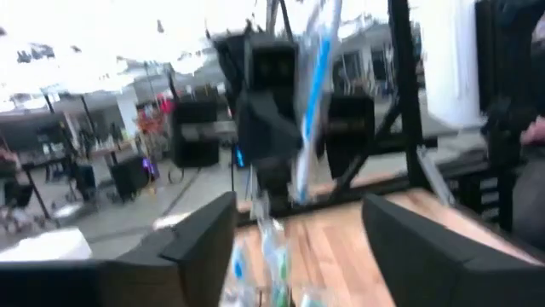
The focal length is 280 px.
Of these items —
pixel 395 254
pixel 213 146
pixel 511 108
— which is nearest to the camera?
pixel 395 254

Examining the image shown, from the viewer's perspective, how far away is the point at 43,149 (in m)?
3.574

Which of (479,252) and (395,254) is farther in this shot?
(395,254)

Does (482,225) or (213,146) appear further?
(482,225)

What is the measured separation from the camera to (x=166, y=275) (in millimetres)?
52

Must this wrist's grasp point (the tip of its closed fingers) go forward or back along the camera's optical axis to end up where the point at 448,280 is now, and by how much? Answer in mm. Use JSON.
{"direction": "back", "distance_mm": 49}

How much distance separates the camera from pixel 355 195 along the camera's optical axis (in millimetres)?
699

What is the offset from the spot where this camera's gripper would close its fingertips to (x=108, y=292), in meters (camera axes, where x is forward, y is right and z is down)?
(-0.073, -0.032, -0.001)

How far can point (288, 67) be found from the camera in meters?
0.268

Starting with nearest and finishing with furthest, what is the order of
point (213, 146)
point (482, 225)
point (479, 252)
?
point (479, 252) < point (213, 146) < point (482, 225)

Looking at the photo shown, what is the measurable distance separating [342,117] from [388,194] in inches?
19.91

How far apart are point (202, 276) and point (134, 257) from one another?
19 mm

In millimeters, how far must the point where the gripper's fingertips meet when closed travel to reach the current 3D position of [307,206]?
612

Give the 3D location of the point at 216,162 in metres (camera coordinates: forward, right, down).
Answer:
(0.268, -0.056, 0.006)

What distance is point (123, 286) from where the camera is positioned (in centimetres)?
3.9

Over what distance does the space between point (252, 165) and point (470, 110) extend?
12.176 ft

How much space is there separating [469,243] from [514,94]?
74.3 cm

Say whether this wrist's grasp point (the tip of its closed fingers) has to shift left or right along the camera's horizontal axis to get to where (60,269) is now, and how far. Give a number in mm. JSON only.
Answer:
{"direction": "left", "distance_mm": 37}

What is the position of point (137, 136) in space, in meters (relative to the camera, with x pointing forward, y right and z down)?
(4.181, -2.092, -0.314)

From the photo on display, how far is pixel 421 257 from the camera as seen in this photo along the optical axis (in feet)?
0.228

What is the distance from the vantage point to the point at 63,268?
0.114ft

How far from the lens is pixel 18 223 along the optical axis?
334.7 centimetres

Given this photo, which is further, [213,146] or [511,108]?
[511,108]

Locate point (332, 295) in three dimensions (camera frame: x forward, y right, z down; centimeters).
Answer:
(43.1, 9.1, 21.8)

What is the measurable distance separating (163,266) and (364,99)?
25.4 cm

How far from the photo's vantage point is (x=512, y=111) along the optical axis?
61.6 cm

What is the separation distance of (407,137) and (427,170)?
3.55 inches
